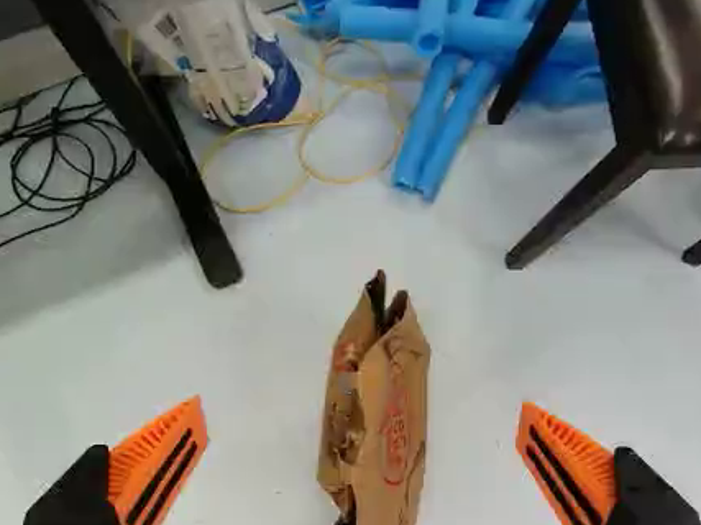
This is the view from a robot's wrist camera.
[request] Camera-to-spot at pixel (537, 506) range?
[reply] I'd say 67.0 centimeters.
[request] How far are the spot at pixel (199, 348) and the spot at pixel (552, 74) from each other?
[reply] 96.8 centimeters
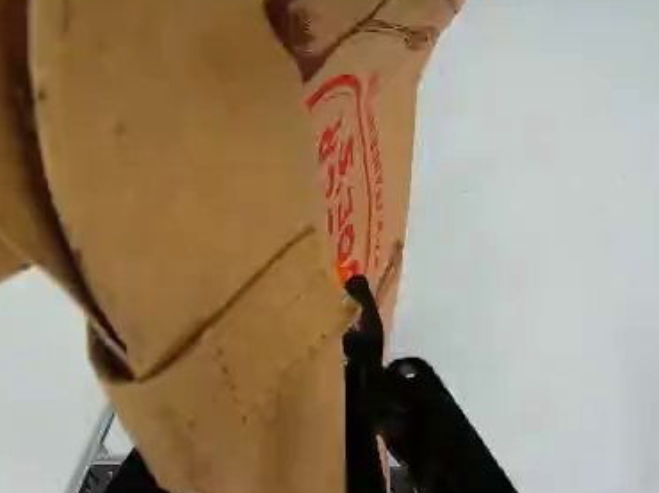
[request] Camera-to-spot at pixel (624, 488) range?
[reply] I'd say 142.1 centimeters.
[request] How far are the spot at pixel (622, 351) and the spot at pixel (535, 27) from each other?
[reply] 85.6 centimeters
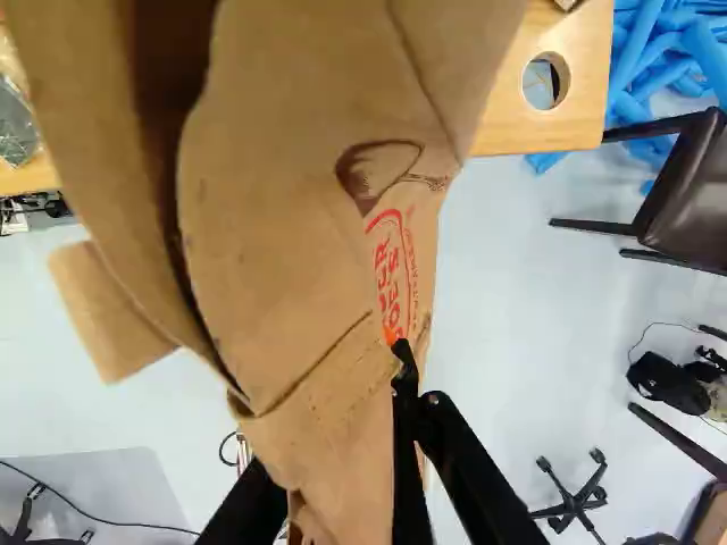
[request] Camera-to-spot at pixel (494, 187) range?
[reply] I'd say 114.8 centimeters.
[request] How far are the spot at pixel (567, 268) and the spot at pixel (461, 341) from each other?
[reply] 60.7 centimeters
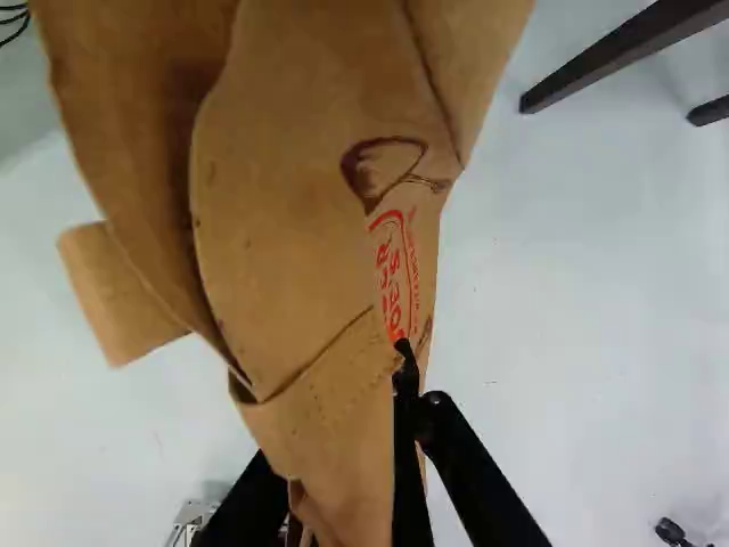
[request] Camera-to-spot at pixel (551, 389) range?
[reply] I'd say 70.8 centimeters.
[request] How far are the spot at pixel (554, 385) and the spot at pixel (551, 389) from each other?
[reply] 1.1 centimeters
